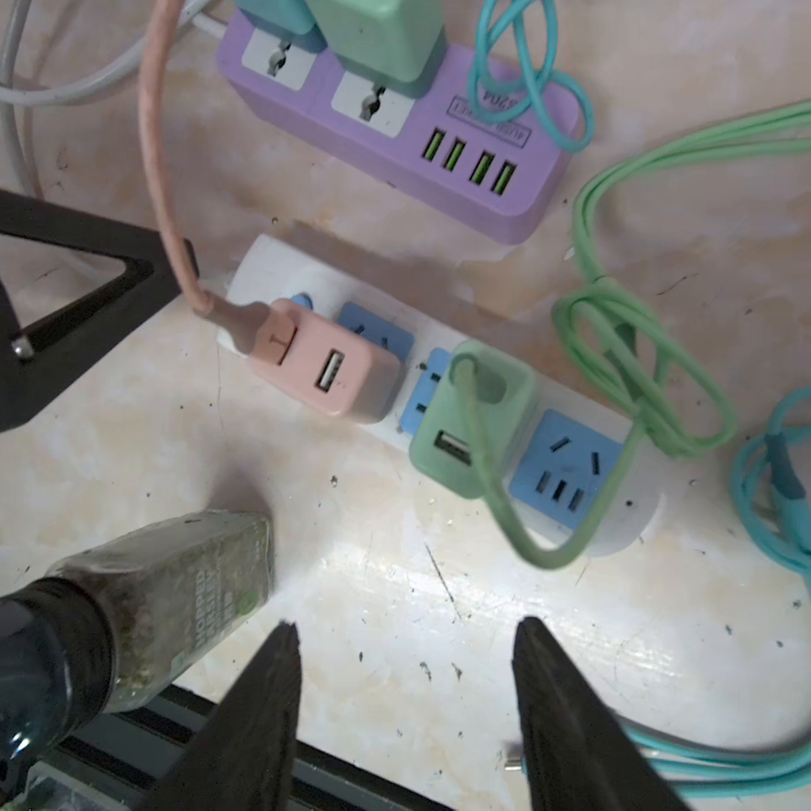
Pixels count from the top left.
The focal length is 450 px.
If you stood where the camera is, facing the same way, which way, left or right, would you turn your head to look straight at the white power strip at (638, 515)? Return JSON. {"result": "right"}
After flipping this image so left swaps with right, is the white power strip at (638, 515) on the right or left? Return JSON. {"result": "left"}
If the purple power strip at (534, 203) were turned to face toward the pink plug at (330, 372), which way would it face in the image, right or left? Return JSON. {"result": "left"}
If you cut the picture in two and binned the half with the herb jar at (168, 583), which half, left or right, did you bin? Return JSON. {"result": "left"}
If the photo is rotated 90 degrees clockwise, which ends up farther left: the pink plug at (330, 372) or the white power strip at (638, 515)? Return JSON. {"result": "the white power strip"}
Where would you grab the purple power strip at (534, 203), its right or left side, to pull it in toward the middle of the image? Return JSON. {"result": "left"}
